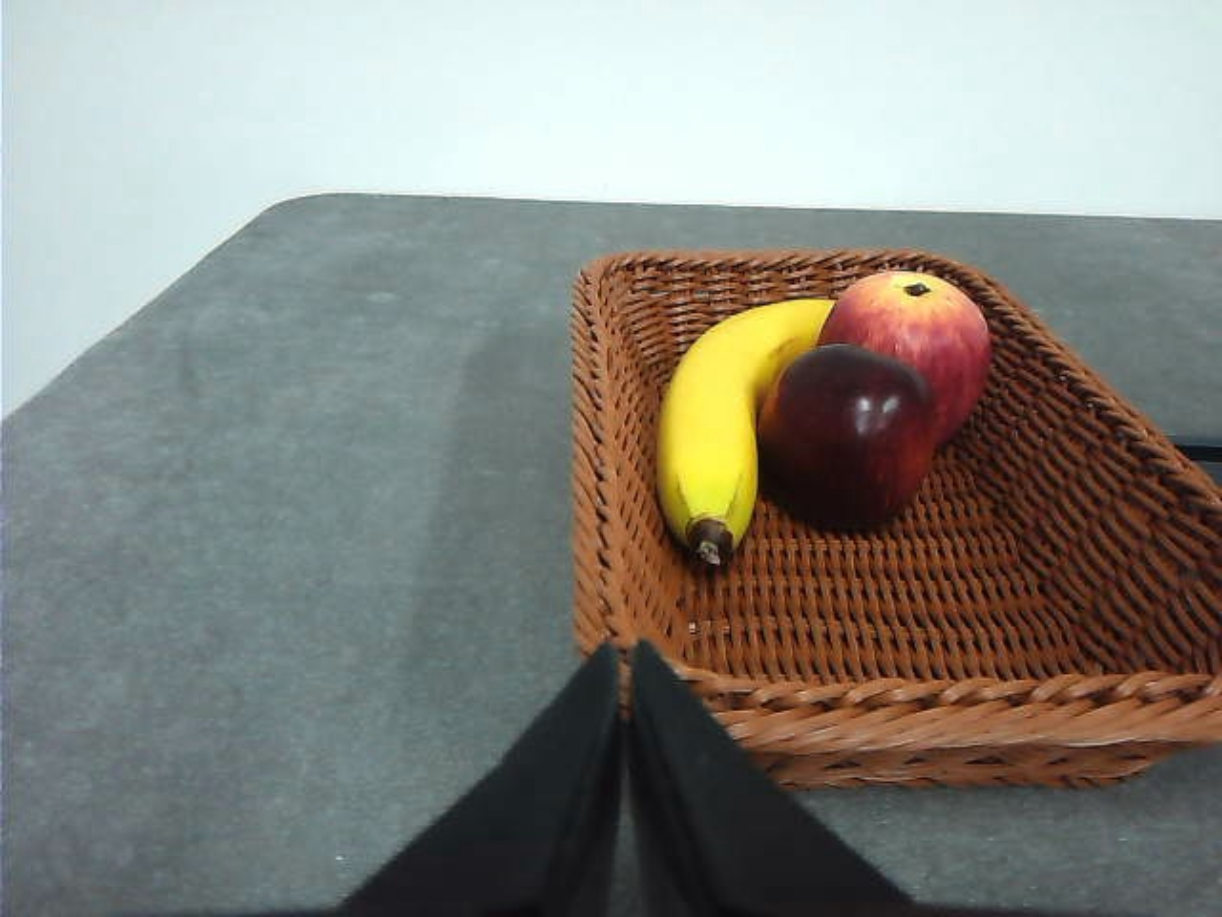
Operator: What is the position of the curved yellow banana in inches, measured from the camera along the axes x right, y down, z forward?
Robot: (1.3, -0.5, 12.3)
